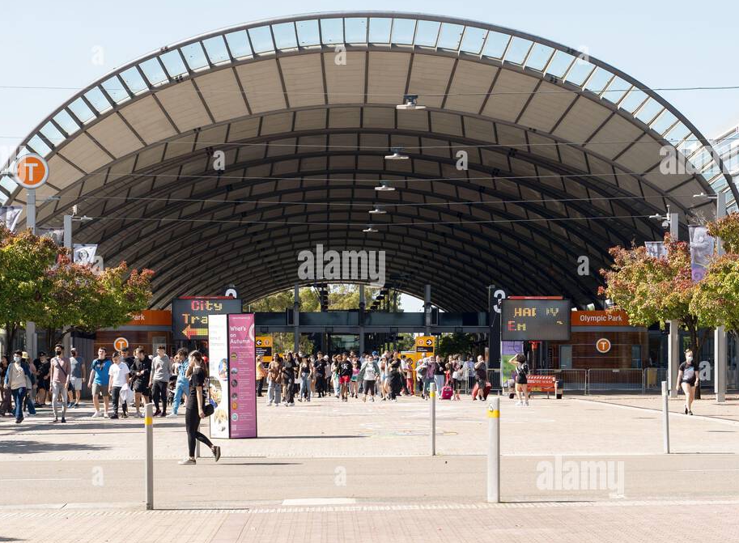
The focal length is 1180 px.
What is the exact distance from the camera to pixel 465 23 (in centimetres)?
4761

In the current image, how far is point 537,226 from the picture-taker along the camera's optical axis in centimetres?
7557

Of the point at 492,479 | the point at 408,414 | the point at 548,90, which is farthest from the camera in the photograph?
the point at 548,90

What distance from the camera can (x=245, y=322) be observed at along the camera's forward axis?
2373 centimetres

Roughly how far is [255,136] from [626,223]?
78.1ft

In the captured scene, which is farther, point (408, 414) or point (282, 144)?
point (282, 144)

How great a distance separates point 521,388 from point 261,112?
56.9 feet

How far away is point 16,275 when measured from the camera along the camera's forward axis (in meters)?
39.9

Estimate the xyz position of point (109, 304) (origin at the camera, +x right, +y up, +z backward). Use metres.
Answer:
(-12.05, -1.54, -54.65)

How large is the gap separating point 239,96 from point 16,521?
39.9 m

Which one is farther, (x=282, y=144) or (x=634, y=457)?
(x=282, y=144)

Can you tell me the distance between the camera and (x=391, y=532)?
36.4ft

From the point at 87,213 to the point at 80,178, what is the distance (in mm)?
8656

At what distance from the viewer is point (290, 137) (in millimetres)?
57158

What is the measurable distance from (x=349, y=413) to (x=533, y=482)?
20.5m

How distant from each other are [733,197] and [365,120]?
19.9 m

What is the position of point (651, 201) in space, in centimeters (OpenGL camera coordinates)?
(1426, 356, -6047)

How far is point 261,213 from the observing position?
7837 cm

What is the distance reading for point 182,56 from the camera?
47.6 m

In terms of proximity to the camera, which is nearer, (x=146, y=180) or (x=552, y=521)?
(x=552, y=521)

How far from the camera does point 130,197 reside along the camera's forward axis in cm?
6257

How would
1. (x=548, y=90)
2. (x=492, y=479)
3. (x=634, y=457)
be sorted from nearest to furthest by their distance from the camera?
(x=492, y=479) → (x=634, y=457) → (x=548, y=90)

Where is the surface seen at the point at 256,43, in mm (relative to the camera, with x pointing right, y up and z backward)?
(-4500, 9120, -47521)
